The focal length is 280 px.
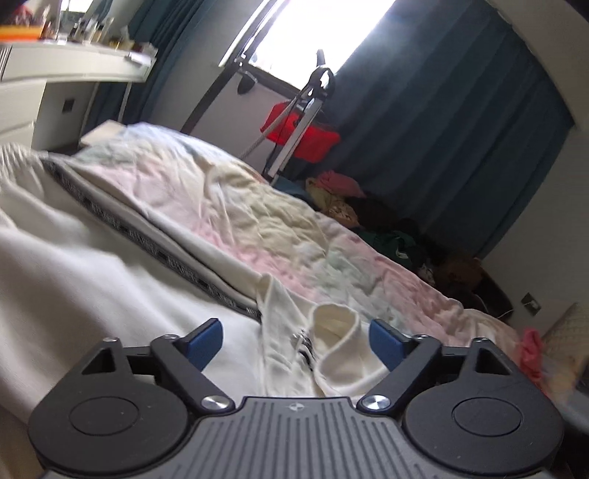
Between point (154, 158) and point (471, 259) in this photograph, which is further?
point (471, 259)

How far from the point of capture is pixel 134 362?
0.082 m

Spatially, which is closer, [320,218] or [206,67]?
[320,218]

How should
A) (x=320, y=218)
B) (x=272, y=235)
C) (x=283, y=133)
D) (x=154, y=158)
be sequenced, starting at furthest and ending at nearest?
(x=283, y=133) → (x=320, y=218) → (x=272, y=235) → (x=154, y=158)

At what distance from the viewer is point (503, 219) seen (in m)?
1.815

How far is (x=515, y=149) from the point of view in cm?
150.8

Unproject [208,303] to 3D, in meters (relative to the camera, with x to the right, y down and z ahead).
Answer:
(-0.096, 0.050, 0.292)

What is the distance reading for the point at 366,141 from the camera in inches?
64.05

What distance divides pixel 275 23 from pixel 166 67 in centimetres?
77.8

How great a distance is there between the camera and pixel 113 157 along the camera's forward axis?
369 mm

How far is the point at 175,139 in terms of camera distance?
55.2 centimetres

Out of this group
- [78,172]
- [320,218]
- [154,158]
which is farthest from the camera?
[320,218]

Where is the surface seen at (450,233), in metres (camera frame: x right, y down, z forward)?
(1.204, -0.195, 1.901)

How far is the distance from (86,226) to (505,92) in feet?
7.793

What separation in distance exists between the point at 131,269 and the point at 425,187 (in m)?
1.884

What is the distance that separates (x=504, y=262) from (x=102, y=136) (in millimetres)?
2740

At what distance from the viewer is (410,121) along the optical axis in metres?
1.524

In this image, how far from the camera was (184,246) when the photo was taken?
0.982ft

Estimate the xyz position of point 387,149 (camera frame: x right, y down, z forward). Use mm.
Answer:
(597, -706, 1619)

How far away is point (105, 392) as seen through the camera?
5.5 cm

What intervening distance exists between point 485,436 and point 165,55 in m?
1.973

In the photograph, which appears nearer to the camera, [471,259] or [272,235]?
[272,235]

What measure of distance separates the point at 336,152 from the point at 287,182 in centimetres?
43.0
